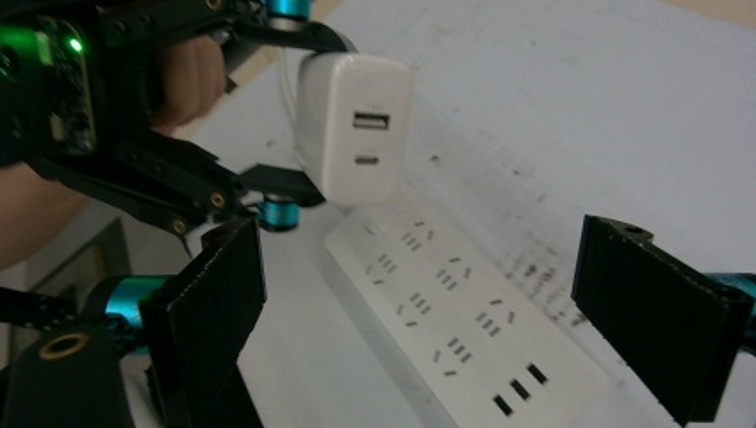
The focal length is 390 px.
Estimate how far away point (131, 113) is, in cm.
16.2
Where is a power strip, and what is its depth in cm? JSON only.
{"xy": [510, 377], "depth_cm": 23.5}
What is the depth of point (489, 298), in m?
0.261
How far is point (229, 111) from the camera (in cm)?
51.6
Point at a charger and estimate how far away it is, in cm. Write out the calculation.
Location: (355, 84)
Endpoints: (346, 206), (358, 55)
Size in pixels = √((358 - 346)² + (206 - 55)²) = 151 px
Real size ≈ 5.0 cm
Distance = focal length × real size / size in pixels = 390 × 5.0 / 151 = 12.9 cm
